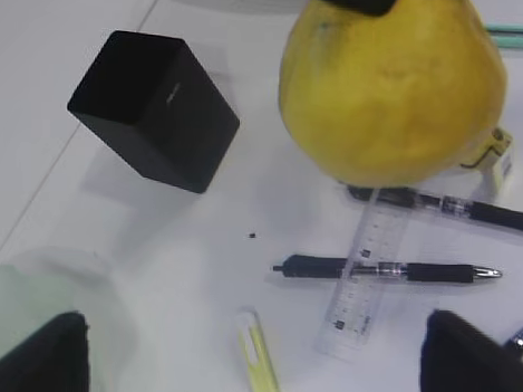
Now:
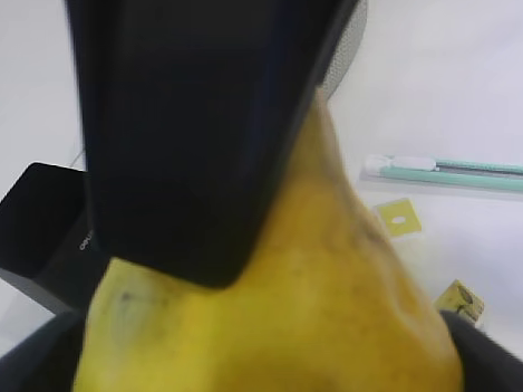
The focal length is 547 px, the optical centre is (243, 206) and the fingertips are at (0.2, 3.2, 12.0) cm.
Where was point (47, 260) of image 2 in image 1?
[143, 110]
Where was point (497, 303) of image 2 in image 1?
out of view
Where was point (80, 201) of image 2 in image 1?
[166, 60]
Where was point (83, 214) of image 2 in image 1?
[169, 70]
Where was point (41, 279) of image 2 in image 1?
[139, 126]
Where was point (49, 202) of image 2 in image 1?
[136, 63]
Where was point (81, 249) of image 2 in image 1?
[168, 102]
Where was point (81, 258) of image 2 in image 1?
[168, 110]
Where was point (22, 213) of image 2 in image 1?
[113, 73]
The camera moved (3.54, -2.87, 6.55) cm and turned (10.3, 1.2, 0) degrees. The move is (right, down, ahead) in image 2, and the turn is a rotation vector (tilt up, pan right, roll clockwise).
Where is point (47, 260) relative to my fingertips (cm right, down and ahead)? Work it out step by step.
Match in image 1: (143, 110)
Lens distortion: small
Corrected for the turn = (143, 110) rotated by (-10.3, -1.2, 0) degrees = (133, 209)
Parallax in x = 133 - 47 = 86 px
Pixels from centre = 133 - 243 = -110 px
Depth = (focal length * move right - pixels from centre * move ahead) / parallax = (547 * 3.54 - (-110) * 6.55) / 86 = (1936.38 - (-720.5)) / 86 = 2656.88 / 86 = 30.9 cm
Right of the camera = (x - centre x) * depth / focal length = (47 - 243) * 30.9 / 547 = -11.1 cm
Down from the camera = (y - centre y) * depth / focal length = (260 - 206) * 30.9 / 547 = 3.1 cm
From the fingertips = (right, down, depth) - fingertips = (-11.1, 3.1, 30.9) - (0.2, 3.2, 12.0) = (-11.3, -0.1, 18.9) cm
Is that point where the fingertips would close? no
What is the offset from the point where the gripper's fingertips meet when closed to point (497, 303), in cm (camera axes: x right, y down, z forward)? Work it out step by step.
Match in image 1: out of view, so can't triangulate
Estimated depth ≈ 30.5 cm
Right of the camera ≈ 14.0 cm
Down from the camera ≈ 5.3 cm
From the fingertips = (right, down, depth) - fingertips = (14.0, 5.3, 30.5) - (0.2, 3.2, 12.0) = (13.8, 2.1, 18.5) cm
Is that point where the fingertips would close? no
